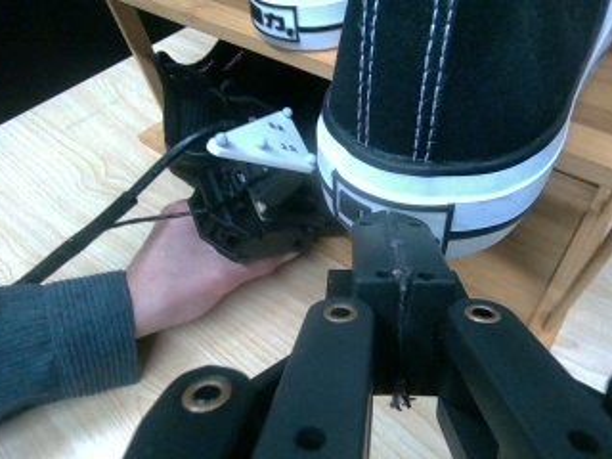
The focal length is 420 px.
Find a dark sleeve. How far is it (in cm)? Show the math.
Pixel: (37, 339)
Edge pixels: (4, 287), (47, 402)
Size in the image = √((47 - 4)² + (402 - 287)²) = 123 px
True size ≈ 7.9 cm
Depth = focal length · true size / size in the image = 420 · 7.9 / 123 = 27.0 cm
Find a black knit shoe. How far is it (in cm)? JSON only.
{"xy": [463, 73], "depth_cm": 11.4}
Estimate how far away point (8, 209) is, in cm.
42.3
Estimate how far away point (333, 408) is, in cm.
5.3
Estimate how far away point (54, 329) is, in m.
0.253
